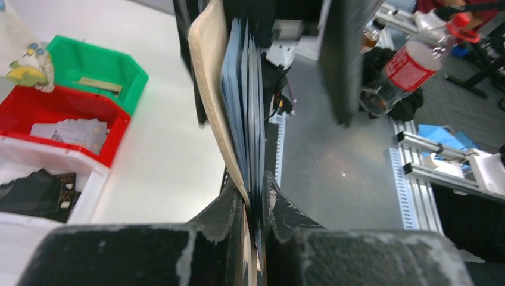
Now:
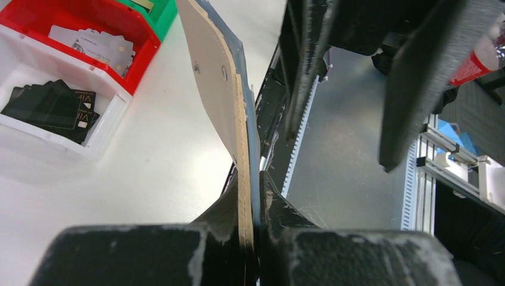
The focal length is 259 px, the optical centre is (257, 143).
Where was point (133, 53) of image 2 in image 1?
[108, 131]
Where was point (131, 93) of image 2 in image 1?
[109, 166]
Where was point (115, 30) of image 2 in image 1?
[90, 115]
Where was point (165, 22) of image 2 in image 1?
[133, 98]
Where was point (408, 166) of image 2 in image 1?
[396, 176]
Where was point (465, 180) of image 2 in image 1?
[460, 176]
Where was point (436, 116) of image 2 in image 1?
[411, 122]
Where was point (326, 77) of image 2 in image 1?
[292, 112]
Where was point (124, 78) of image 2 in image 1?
[99, 154]
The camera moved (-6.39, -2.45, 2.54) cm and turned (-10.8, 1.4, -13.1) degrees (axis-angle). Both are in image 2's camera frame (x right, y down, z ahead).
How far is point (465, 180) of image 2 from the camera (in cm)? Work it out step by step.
Match in image 1: (460, 176)
Lens distortion: small
Without the rotation = (460, 176) rotated by (10.8, -1.4, 13.1) degrees = (439, 170)
Parallax in x = 439 - 465 = -26 px
Pixels from centre = 439 - 257 = 182 px
Depth = (focal length · move right - pixels from centre · move ahead) / parallax = (259 · (-6.39) - 182 · 2.54) / (-26) = (-1655.01 - 462.28) / (-26) = -2117.29 / (-26) = 81.4 cm
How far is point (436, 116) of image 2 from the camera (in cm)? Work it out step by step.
Match in image 1: (411, 122)
Lens distortion: small
Without the rotation = (411, 122) rotated by (10.8, -1.4, 13.1) degrees = (412, 108)
Parallax in x = 412 - 436 = -24 px
Pixels from centre = 412 - 257 = 155 px
Depth = (focal length · move right - pixels from centre · move ahead) / parallax = (259 · (-6.39) - 155 · 2.54) / (-24) = (-1655.01 - 393.7) / (-24) = -2048.71 / (-24) = 85.4 cm
